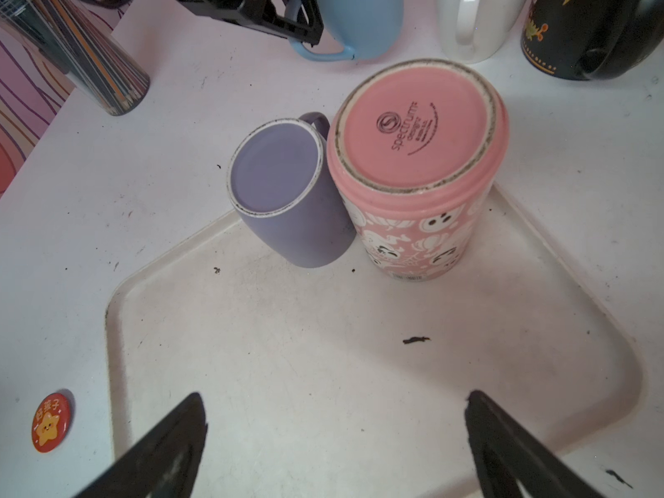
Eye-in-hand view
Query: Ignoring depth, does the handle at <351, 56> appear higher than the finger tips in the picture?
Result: Yes.
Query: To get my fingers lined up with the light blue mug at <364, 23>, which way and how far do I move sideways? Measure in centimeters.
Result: I'd say 3 cm right.
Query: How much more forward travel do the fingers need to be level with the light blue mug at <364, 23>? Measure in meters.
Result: Around 0.24 m forward.
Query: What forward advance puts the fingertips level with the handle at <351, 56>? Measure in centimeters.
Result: Approx. 27 cm.
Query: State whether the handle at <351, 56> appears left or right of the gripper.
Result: Looks like right.
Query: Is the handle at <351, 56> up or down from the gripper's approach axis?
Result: Move up.
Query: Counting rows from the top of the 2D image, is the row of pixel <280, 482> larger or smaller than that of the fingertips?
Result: The row number is larger for pixel <280, 482>.
